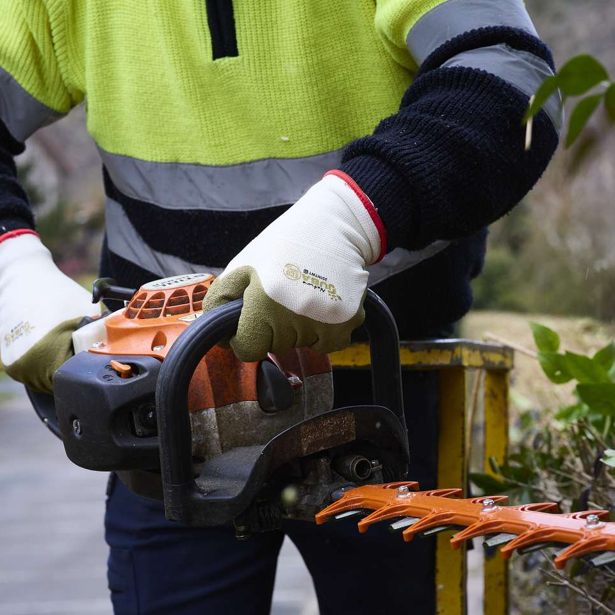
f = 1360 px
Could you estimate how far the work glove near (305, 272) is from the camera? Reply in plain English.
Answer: The range from the camera to the work glove near (305, 272) is 113.3cm.
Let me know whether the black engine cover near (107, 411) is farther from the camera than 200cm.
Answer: no
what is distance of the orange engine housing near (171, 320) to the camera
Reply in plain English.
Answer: From the look of it, the orange engine housing near (171, 320) is 117.8cm from the camera.
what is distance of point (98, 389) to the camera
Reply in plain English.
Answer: The camera sees point (98, 389) at a depth of 114.9cm.
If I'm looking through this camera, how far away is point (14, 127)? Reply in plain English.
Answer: In this image, the depth of point (14, 127) is roughly 151.1cm.
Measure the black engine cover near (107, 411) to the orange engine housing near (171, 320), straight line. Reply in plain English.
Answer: The estimated distance from the orange engine housing near (171, 320) to the black engine cover near (107, 411) is 9.8cm.
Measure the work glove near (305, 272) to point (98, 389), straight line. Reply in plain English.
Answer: The real-world distance between the work glove near (305, 272) and point (98, 389) is approximately 20.1cm.
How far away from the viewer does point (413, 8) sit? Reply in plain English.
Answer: Relative to the camera, point (413, 8) sits at a depth of 126.7cm.
